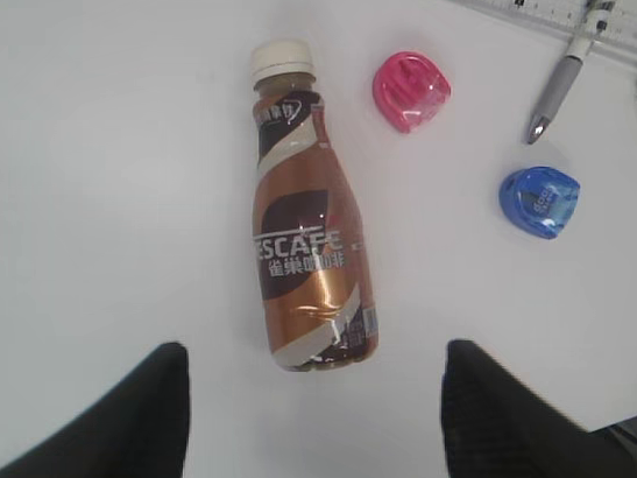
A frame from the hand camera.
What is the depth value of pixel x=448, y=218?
34.1 centimetres.
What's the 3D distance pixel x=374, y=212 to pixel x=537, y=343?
approx 12.6 centimetres
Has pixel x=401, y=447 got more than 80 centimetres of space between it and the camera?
no
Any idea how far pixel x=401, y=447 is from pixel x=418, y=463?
About 1.4 centimetres apart.
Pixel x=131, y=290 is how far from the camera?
31.9 centimetres or so.
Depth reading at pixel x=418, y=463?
Roughly 34.0 centimetres.
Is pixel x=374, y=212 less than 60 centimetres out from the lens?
yes
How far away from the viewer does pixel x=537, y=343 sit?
The camera is 34.9 centimetres from pixel x=537, y=343.
